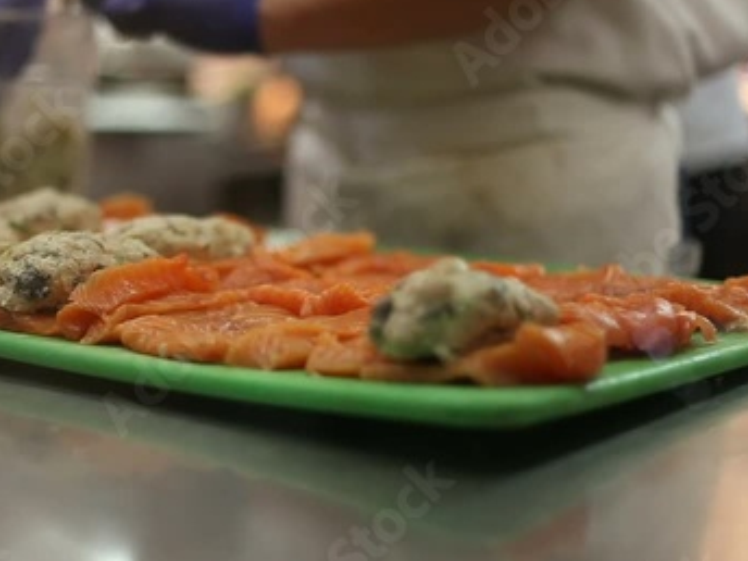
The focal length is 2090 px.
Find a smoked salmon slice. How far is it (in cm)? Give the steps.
Pixel: (512, 359)
Opposite edges: (362, 377), (605, 348)
Apparent size = √((605 − 362)² + (377 − 348)²) = 245 px
Real size ≈ 10.0 cm
Depth = focal length × real size ÷ apparent size = 2090 × 10.0 ÷ 245 = 85.3 cm
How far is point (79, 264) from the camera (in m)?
1.043
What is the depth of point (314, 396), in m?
0.874
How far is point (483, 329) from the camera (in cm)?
85.8
